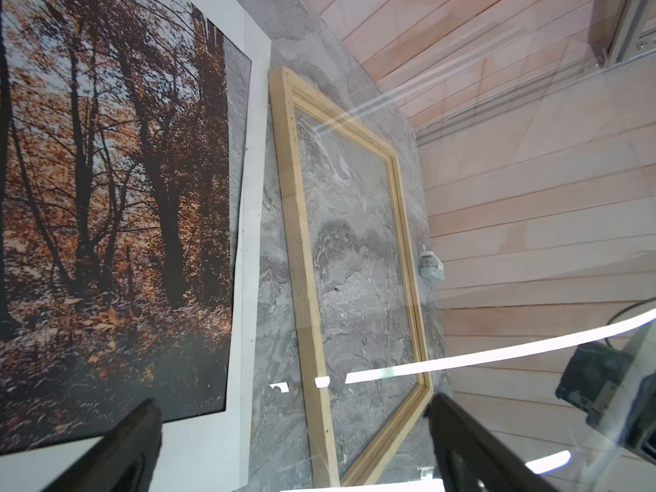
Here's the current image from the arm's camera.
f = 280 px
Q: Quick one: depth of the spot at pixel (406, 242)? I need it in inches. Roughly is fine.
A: 22 in
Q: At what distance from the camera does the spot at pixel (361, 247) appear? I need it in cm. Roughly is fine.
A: 42 cm
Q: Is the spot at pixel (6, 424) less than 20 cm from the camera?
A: yes
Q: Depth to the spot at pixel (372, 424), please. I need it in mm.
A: 367 mm
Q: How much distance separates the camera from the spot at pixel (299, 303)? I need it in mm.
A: 272 mm
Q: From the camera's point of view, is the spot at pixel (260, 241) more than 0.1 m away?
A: yes
